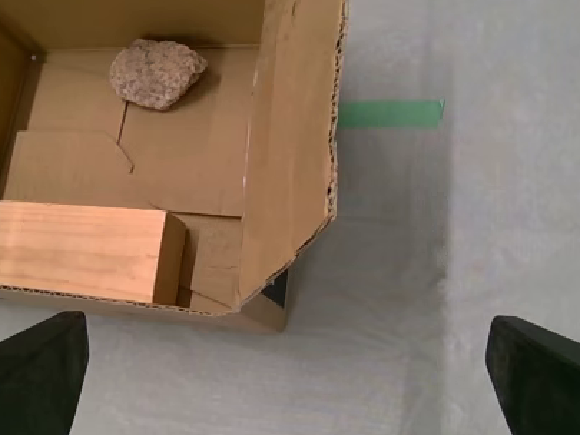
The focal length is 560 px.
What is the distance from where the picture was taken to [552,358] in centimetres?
9.0

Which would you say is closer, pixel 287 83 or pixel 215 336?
pixel 287 83

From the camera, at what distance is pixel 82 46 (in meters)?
0.416

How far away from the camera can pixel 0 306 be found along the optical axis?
1.226 feet

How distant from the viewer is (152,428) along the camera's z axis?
1.090ft

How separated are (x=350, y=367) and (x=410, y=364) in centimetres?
3.4

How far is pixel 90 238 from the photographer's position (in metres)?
0.328

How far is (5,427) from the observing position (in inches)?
2.81

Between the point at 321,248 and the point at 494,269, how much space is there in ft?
0.329

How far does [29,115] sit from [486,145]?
12.87 inches

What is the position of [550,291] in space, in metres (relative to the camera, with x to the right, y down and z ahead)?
(0.144, 0.041, 0.319)

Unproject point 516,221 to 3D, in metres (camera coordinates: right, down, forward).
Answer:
(0.130, 0.002, 0.333)

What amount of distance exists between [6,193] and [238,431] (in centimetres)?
24.0

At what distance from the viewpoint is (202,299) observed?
1.140 ft

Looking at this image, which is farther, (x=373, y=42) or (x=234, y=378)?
(x=373, y=42)

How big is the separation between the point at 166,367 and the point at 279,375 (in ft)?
0.239

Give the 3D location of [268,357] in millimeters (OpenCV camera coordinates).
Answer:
(-13, 85, 334)

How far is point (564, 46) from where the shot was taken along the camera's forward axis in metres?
0.359

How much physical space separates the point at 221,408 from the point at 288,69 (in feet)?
0.676

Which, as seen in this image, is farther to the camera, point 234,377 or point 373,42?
point 373,42

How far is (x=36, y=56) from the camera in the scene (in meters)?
0.428

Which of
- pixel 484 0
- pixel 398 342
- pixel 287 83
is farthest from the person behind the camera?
pixel 484 0

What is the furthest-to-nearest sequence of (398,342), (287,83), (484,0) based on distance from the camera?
(484,0)
(398,342)
(287,83)
